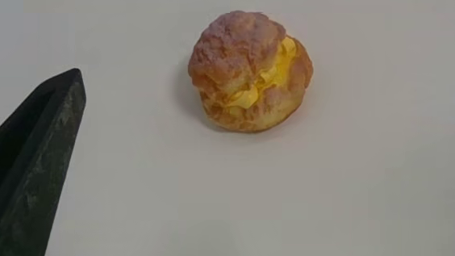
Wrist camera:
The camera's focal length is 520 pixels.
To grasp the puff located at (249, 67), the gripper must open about 7.4 cm.
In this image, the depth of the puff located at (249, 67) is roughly 30.8 cm.
